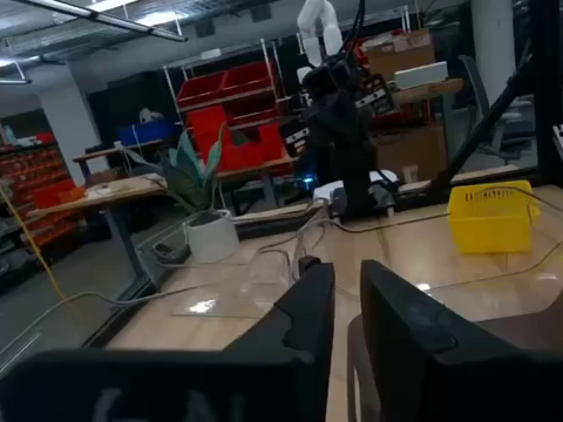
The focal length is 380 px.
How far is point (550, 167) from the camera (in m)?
0.720
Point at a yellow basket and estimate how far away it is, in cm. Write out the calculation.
Pixel: (488, 233)
Opposite edges: (449, 220), (537, 215)
Size in pixels = sqrt((537 - 449)^2 + (220 - 215)^2) = 88 px
Physical size ≈ 11.3 cm
Distance = focal length * physical size / size in pixels = 380 * 11.3 / 88 = 48.8 cm
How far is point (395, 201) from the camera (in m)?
0.787
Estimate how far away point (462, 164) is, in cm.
76.4
